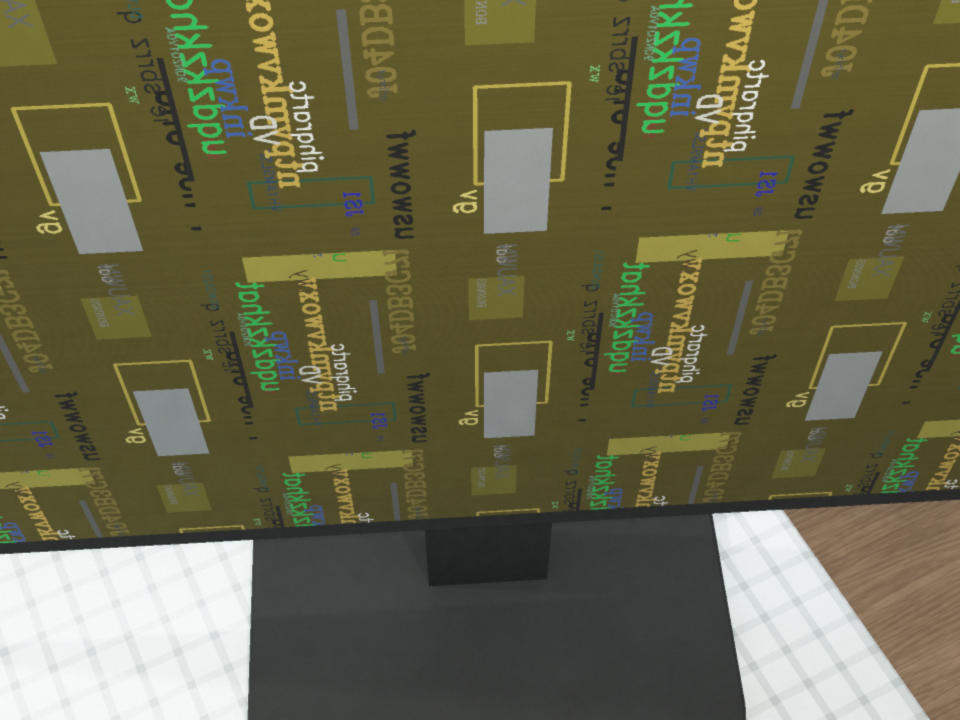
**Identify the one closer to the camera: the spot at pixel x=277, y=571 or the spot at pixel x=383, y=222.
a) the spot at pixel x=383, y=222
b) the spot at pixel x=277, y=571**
a

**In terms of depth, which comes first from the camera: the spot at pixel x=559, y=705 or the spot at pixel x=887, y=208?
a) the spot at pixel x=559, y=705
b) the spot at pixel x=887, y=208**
b

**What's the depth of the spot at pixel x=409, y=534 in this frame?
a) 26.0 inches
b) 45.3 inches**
a

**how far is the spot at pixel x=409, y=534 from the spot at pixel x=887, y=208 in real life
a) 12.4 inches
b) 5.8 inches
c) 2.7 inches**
a

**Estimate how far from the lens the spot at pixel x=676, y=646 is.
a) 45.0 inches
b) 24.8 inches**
b

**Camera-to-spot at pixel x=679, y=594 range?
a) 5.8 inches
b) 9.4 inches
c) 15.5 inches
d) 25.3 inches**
d

